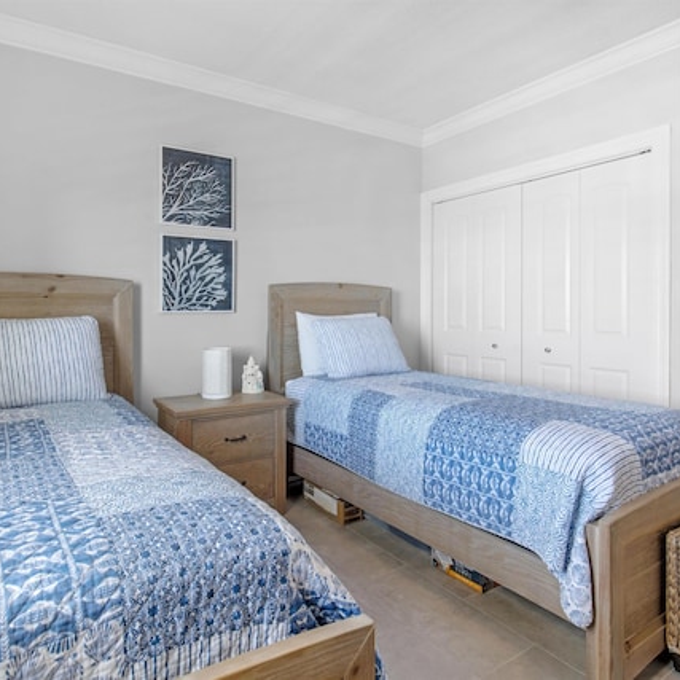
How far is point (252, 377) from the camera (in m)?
2.842
